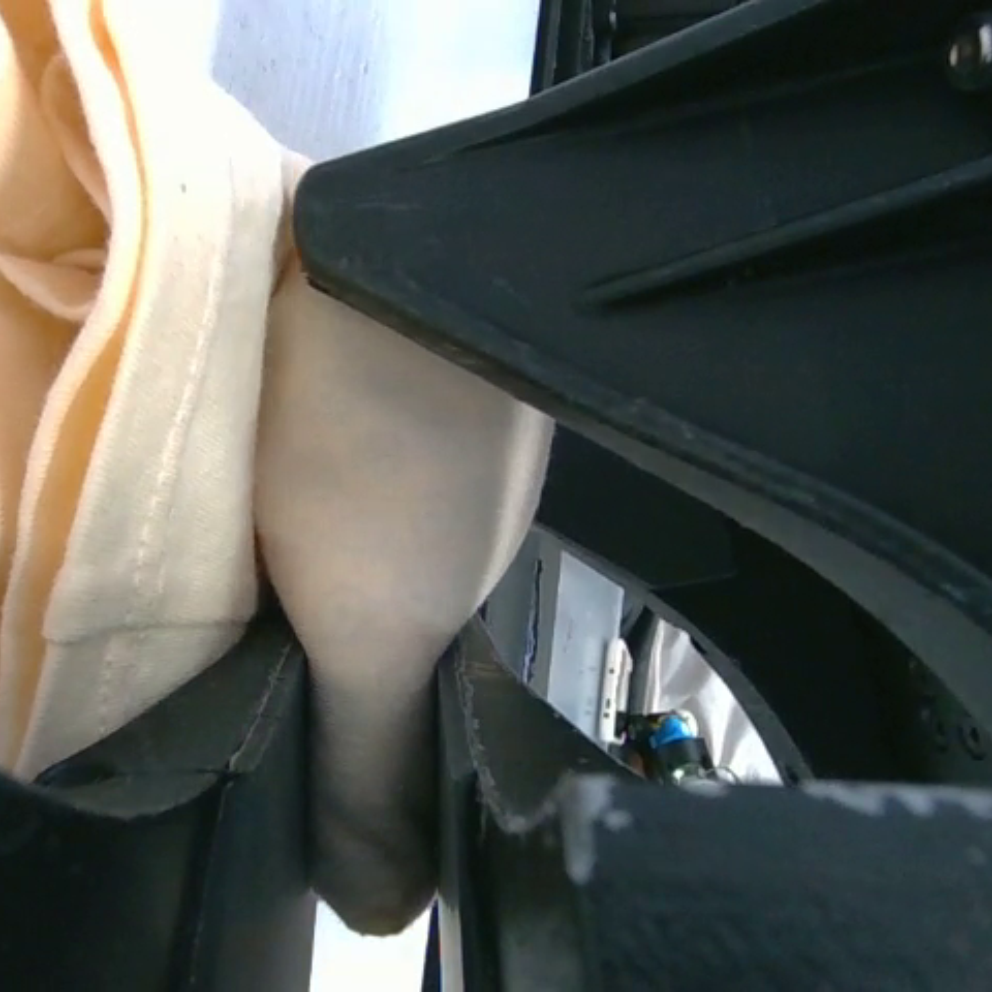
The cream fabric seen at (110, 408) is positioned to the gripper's left.
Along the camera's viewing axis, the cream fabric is 85 mm out.
